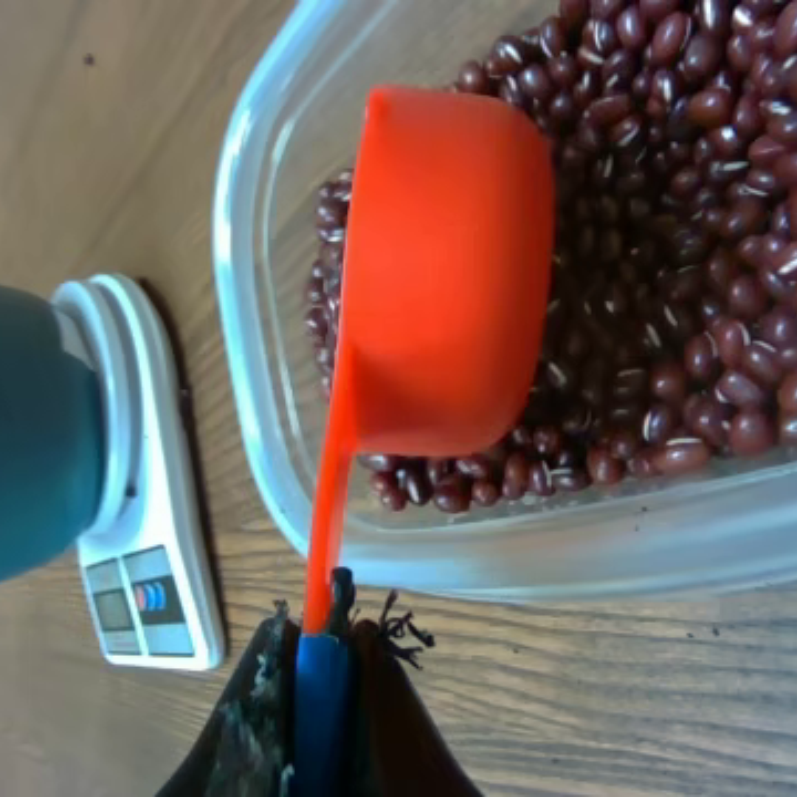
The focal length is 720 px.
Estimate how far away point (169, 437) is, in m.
0.35
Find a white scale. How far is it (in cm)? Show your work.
Location: (149, 583)
Edges: (94, 278), (163, 666)
Size in pixels = sqrt((163 - 94)^2 + (666 - 278)^2) = 394 px
Real size ≈ 20.6 cm
Distance = focal length * real size / size in pixels = 720 * 20.6 / 394 = 37.6 cm
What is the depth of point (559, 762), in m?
0.19
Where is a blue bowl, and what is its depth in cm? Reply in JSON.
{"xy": [9, 395], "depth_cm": 31.5}
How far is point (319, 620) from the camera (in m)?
0.08
